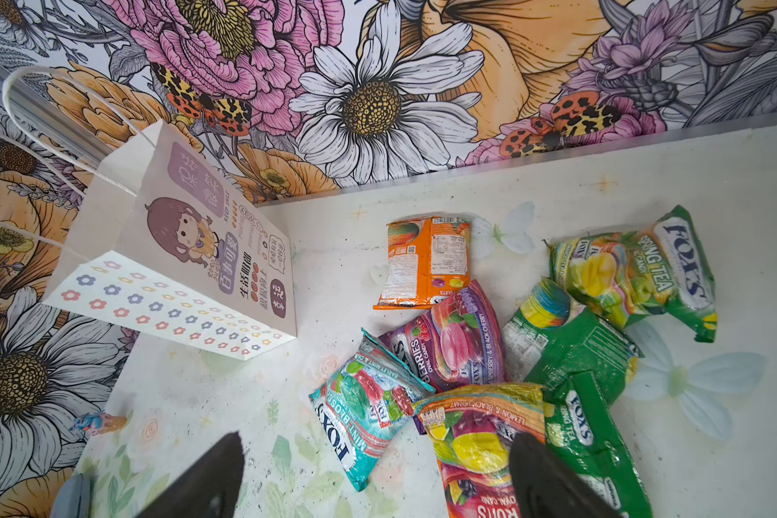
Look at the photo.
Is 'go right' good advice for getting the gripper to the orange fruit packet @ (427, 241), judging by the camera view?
yes
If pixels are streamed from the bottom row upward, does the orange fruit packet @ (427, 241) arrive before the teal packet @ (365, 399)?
no
